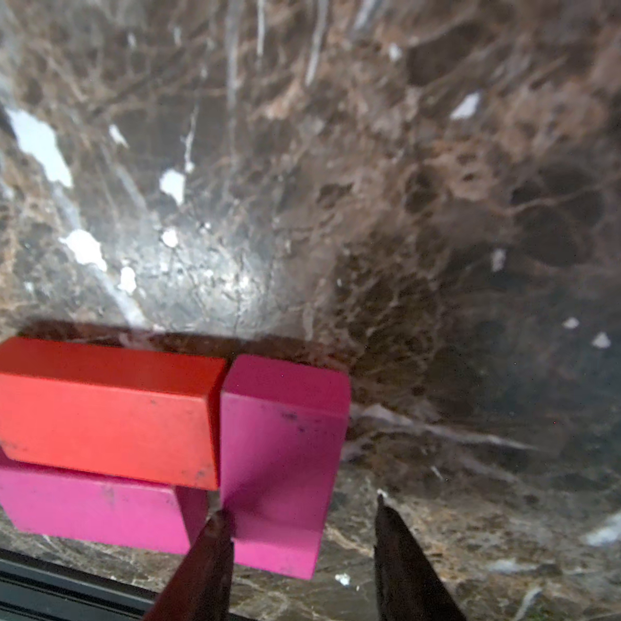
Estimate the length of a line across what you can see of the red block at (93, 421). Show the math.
True size ≈ 3.2 cm
Edges: (88, 472), (101, 346)
Size in pixels = √((101 − 88)² + (472 − 346)²) = 127 px
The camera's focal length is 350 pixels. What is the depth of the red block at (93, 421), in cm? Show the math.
Depth = focal length × true size / size in pixels = 350 × 3.2 / 127 = 8.8 cm
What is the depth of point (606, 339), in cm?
7.5
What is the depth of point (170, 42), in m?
0.062
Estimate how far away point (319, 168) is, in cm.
6.8
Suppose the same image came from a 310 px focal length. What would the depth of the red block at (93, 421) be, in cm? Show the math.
Depth = focal length × true size / size in pixels = 310 × 3.2 / 127 = 7.8 cm
